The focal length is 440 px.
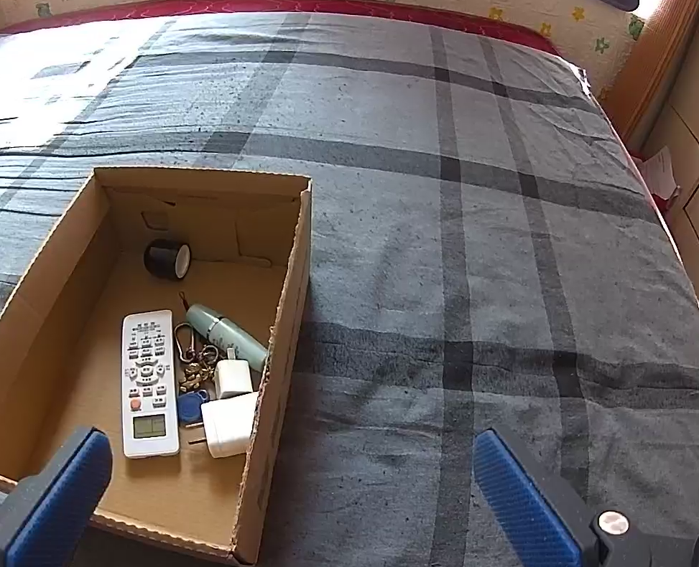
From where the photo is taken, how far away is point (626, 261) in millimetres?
496

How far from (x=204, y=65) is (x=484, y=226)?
1.937ft

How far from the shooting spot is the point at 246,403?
1.054ft

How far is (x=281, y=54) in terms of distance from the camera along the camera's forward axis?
2.503ft

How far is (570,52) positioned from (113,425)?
61.54 inches

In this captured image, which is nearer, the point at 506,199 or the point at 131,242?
the point at 131,242

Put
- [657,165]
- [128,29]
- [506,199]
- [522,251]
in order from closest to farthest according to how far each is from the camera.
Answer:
[522,251], [506,199], [128,29], [657,165]

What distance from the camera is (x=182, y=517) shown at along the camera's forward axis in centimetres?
28.3

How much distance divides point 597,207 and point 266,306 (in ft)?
1.57

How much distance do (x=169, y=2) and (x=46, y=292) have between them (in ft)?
4.12

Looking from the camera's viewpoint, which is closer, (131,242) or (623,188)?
(131,242)

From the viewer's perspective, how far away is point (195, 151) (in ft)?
1.83

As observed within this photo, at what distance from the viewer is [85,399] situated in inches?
13.08

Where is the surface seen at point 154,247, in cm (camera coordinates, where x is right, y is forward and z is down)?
(-19.2, 40.8, -3.7)

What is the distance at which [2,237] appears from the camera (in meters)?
0.45

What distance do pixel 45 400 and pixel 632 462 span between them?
1.771ft

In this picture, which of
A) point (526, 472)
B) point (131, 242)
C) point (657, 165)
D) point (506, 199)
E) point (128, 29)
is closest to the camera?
point (526, 472)

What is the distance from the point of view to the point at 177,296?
41.2 centimetres

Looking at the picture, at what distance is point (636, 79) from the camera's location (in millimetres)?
1125

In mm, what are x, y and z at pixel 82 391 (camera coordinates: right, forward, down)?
(-237, 336, 96)

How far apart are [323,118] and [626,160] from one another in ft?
1.75

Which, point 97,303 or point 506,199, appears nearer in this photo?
point 97,303

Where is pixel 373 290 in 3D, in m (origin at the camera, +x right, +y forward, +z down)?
(0.023, 0.436, 0.007)
